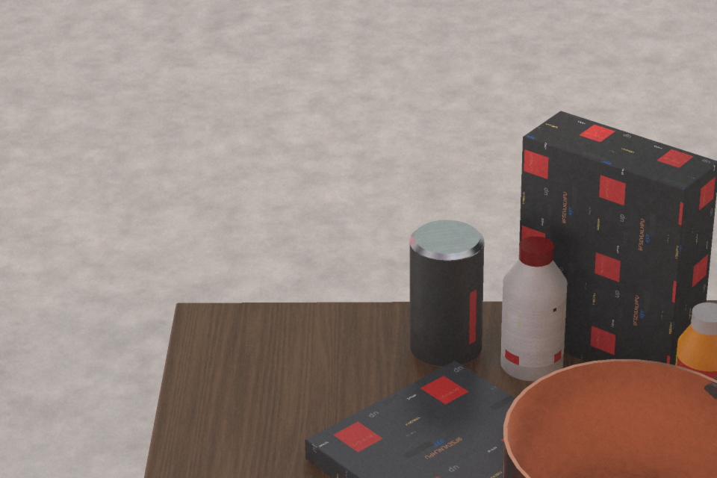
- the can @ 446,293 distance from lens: 1.62 m
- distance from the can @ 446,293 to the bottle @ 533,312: 0.08 m
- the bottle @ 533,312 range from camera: 1.61 m
